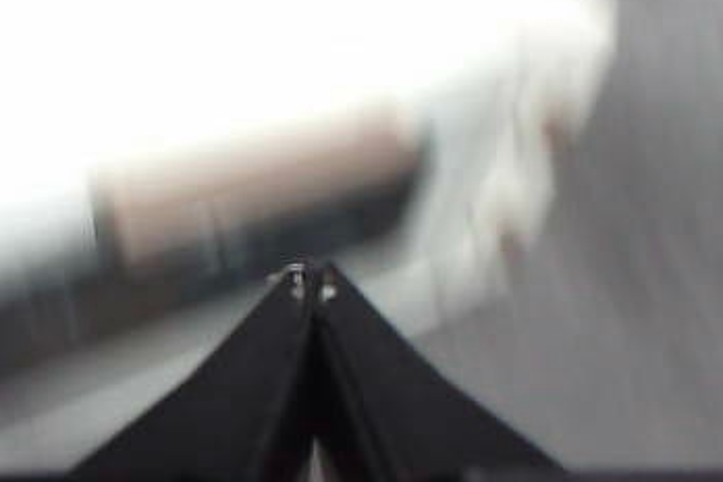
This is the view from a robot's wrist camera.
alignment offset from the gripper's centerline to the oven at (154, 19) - 7 centimeters to the left, 4 centimeters down
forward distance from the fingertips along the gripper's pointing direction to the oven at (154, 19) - 29 centimeters
